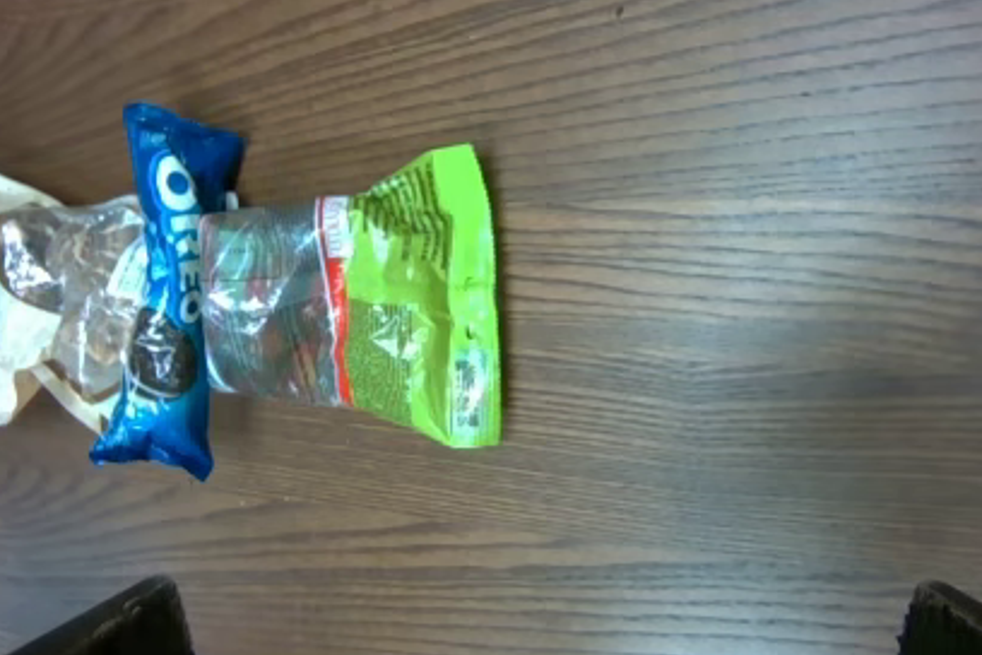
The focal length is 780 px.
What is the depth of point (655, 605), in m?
0.38
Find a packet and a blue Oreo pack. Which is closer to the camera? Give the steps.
Packet: at (350, 311), depth ~ 36.6 cm
Blue Oreo pack: at (186, 155), depth ~ 40.3 cm
Comparison: 36.6 < 40.3
Answer: packet
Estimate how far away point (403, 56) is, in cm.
39.5
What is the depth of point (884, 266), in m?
0.33
